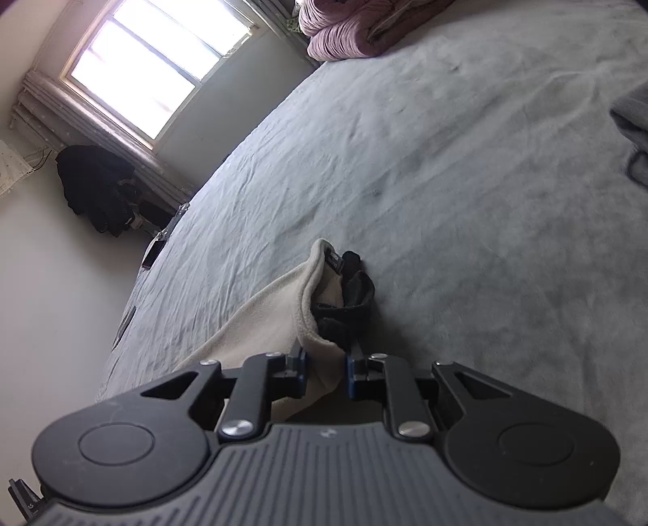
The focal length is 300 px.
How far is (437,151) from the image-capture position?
27.1cm

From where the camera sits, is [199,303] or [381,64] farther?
[381,64]

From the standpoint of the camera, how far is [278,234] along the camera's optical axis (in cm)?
41.8

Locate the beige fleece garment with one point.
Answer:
[280, 307]

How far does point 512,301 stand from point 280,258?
0.924 ft

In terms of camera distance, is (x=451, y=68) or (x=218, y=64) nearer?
(x=451, y=68)

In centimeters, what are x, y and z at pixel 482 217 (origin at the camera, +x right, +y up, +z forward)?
(11.2, 3.6, 19.3)

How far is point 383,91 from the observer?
0.46 metres

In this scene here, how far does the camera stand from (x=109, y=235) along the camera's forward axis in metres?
2.11

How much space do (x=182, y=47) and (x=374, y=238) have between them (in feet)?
8.91

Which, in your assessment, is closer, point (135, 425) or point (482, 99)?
point (135, 425)

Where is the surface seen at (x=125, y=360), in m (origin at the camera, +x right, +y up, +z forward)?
(-0.631, -0.288, 0.766)

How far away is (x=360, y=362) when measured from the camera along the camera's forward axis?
0.331ft

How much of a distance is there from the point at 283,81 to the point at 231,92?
43.3 centimetres

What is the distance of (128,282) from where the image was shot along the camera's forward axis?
205.2 cm

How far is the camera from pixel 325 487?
42 mm

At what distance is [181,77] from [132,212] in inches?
48.08

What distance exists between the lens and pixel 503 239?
172 millimetres
